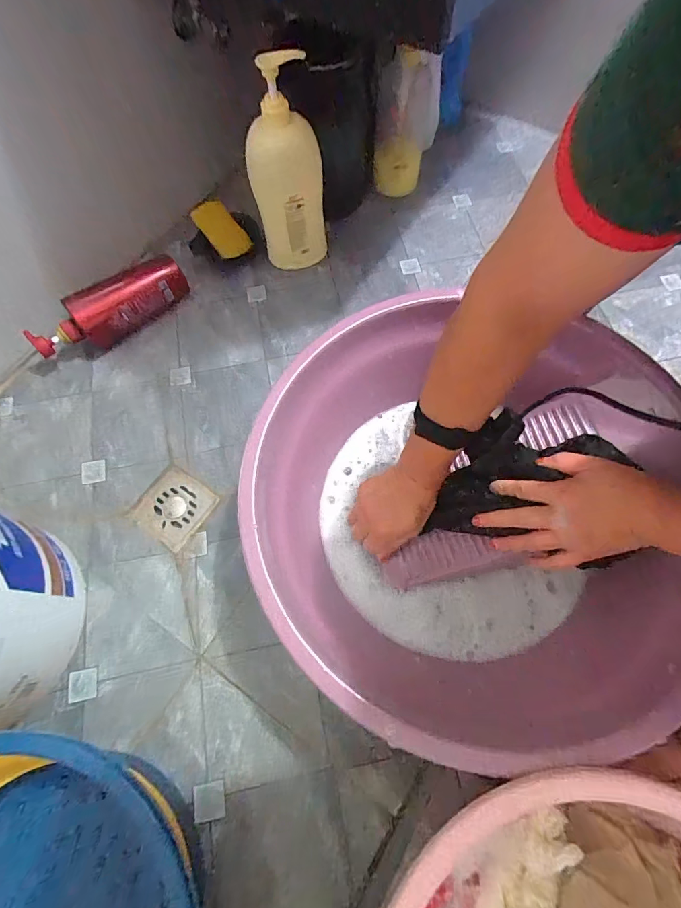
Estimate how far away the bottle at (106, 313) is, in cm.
66.6
